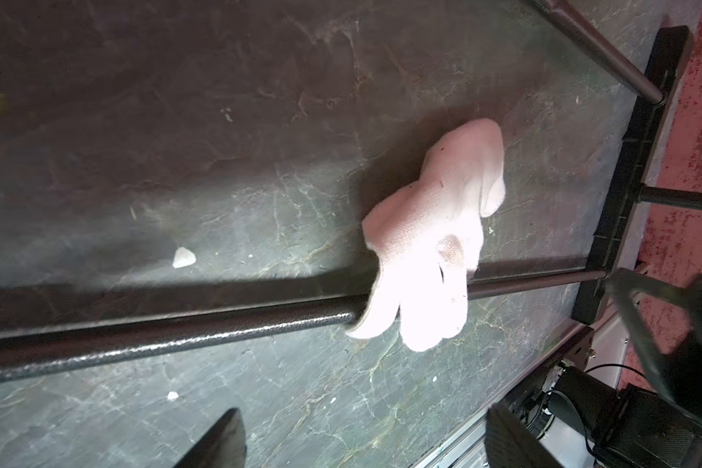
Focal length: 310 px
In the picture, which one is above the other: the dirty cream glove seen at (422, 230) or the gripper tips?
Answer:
the dirty cream glove seen at (422, 230)
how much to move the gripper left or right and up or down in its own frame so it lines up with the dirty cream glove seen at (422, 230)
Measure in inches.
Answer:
1.2 inches to the right; 0.8 inches up
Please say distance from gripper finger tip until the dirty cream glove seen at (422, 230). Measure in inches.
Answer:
3.6 inches
